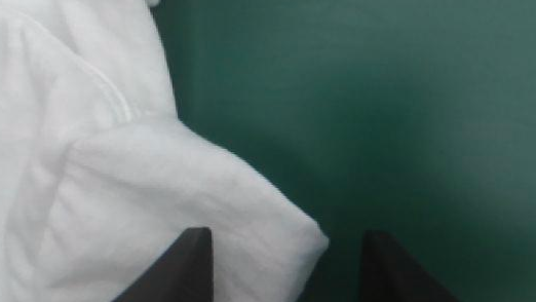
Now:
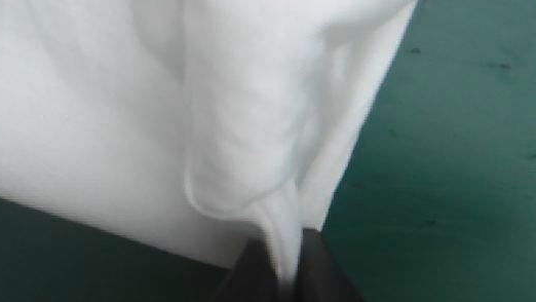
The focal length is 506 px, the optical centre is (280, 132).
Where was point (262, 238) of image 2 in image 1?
on the gripper
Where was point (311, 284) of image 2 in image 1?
on the gripper
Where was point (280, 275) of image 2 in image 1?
on the gripper
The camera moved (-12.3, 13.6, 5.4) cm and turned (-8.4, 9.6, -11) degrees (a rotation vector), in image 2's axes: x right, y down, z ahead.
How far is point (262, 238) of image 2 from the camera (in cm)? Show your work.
Same point in image 1: it moves with the camera, so can't triangulate
Depth: about 11.1 cm
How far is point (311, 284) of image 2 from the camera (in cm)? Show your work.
Same point in image 1: it moves with the camera, so can't triangulate
Depth: about 9.2 cm
